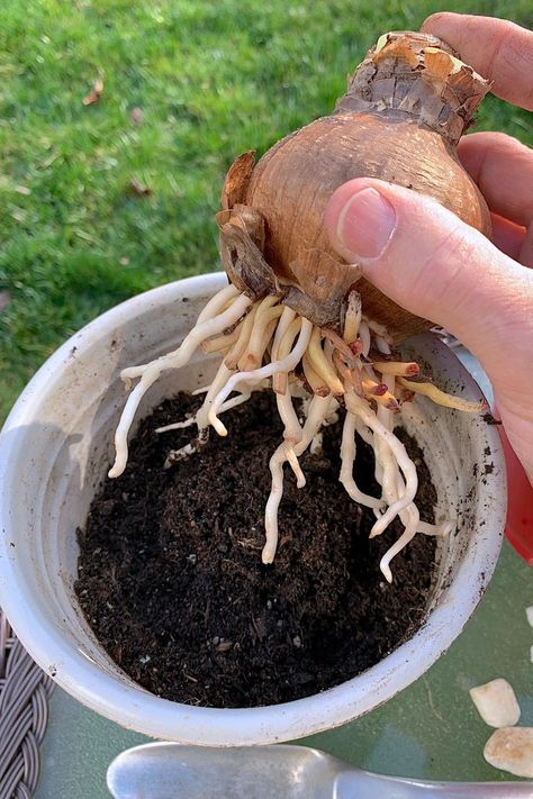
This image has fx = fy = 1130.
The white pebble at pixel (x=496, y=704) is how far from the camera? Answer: 37.7 cm
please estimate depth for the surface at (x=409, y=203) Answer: 29.8 cm
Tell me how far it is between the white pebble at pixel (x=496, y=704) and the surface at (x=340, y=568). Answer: 7.8 cm
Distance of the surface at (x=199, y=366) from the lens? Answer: 39.4 cm
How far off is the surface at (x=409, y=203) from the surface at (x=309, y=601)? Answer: 12.5 cm
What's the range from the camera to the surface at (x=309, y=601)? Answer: 34.5 cm
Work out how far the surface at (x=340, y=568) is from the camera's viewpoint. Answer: 34.9 cm
